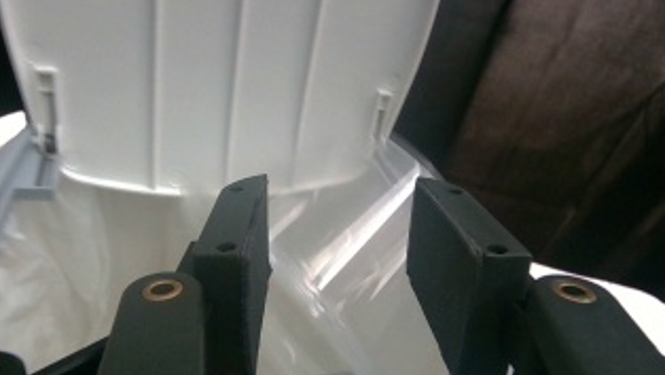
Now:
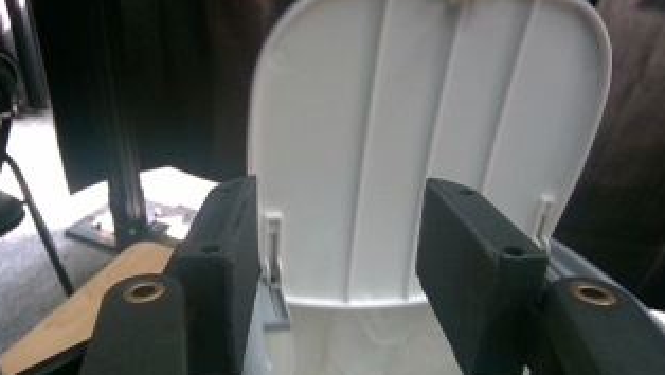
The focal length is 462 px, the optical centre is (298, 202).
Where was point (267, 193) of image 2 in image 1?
[35, 41]
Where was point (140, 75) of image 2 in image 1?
out of view
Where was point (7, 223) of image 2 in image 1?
out of view
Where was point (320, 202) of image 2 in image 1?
[106, 60]
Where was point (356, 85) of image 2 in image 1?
out of view
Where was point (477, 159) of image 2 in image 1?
[300, 36]
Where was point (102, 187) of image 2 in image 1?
[21, 119]
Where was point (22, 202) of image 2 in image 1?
out of view
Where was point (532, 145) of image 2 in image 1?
[364, 24]
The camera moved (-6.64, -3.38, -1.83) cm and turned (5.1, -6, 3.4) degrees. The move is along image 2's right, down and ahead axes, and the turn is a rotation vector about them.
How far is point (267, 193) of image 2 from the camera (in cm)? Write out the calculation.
Match in image 1: (35, 41)
Lens distortion: small
With the camera's turn undone = (35, 41) rotated by (-5.1, 6, -3.4) degrees = (94, 106)
Disparity in x = 94 - 267 = -173 px
Pixels from centre = 94 - 298 = -204 px
Depth = (focal length * move right - pixels from centre * move ahead) / disparity = (462 * (-6.64) - (-204) * (-1.83)) / (-173) = (-3067.68 - 373.32) / (-173) = -3441 / (-173) = 19.9 cm
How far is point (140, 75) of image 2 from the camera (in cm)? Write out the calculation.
Match in image 1: out of view, so can't triangulate
Depth ≈ 138.1 cm
